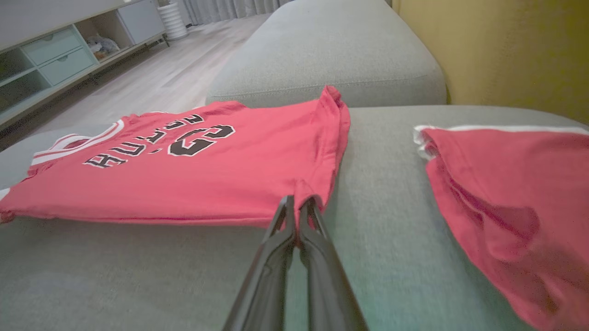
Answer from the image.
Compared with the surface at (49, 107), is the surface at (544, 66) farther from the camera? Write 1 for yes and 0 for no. 0
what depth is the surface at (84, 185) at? Around 19.2 centimeters.
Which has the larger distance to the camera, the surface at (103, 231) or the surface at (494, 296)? The surface at (103, 231).
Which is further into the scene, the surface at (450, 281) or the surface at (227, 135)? The surface at (227, 135).
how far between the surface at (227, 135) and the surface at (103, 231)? Around 14.6 centimeters.
